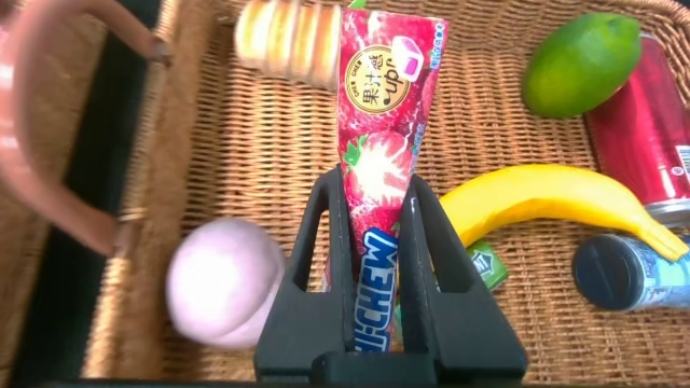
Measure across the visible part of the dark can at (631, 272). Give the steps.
True size ≈ 4.4 cm
Edges: (631, 237), (631, 309)
Apparent size = 309 − 237 = 72 px
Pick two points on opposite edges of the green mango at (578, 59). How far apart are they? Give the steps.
True size ≈ 6.3 cm
Edges: (557, 29), (608, 100)
Apparent size = √((608 − 557)² + (100 − 29)²) = 87 px
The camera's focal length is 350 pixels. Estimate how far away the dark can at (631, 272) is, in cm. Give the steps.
Distance = focal length × true size ÷ apparent size = 350 × 4.4 ÷ 72 = 21.4 cm
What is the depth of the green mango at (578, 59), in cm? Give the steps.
Distance = focal length × true size ÷ apparent size = 350 × 6.3 ÷ 87 = 25.3 cm
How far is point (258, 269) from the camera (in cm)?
17.0
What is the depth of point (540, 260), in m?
0.25
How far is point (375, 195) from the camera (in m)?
0.11
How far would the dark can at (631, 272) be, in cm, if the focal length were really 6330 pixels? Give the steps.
Distance = focal length × true size ÷ apparent size = 6330 × 4.4 ÷ 72 = 386.8 cm
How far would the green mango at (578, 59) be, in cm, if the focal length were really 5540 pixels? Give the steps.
Distance = focal length × true size ÷ apparent size = 5540 × 6.3 ÷ 87 = 401.2 cm
